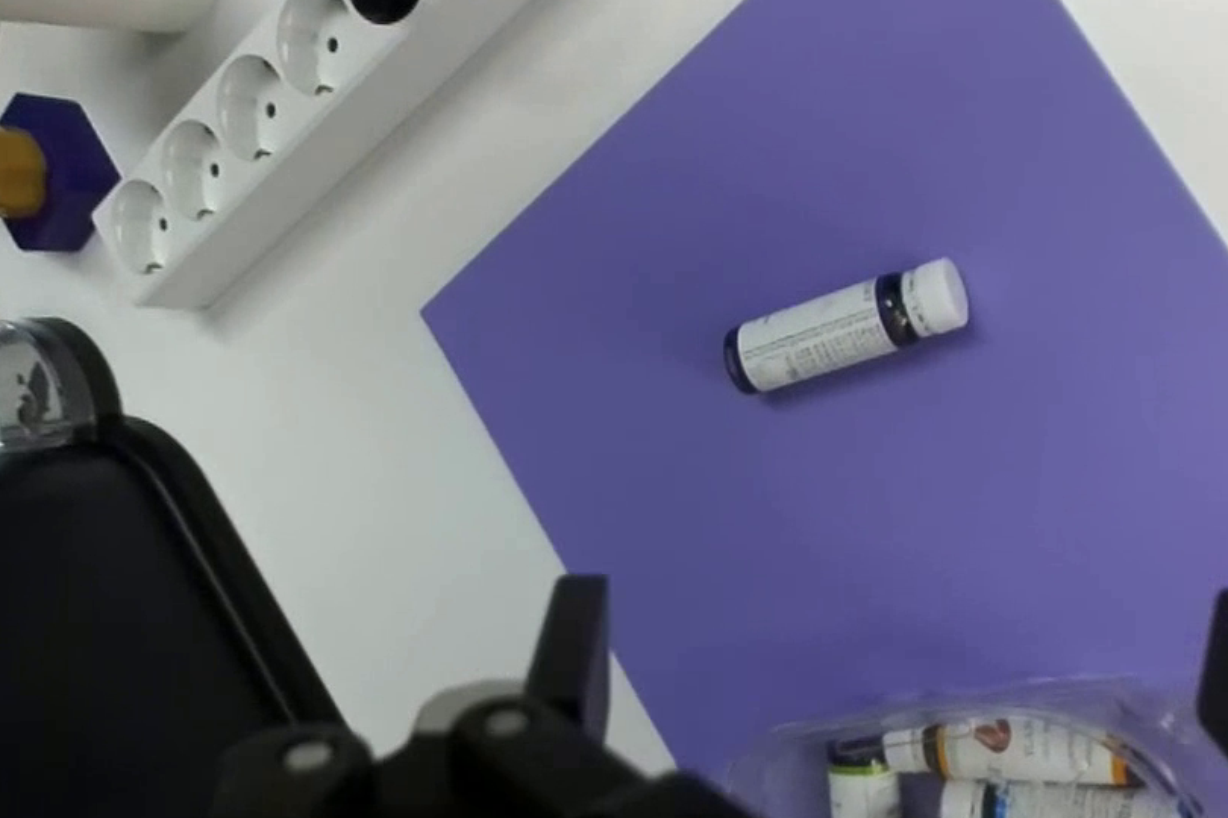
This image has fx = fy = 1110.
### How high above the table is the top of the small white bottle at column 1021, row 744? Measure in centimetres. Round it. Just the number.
3

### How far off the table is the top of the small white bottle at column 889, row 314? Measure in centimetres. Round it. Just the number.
3

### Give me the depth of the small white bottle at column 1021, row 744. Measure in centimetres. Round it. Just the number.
35

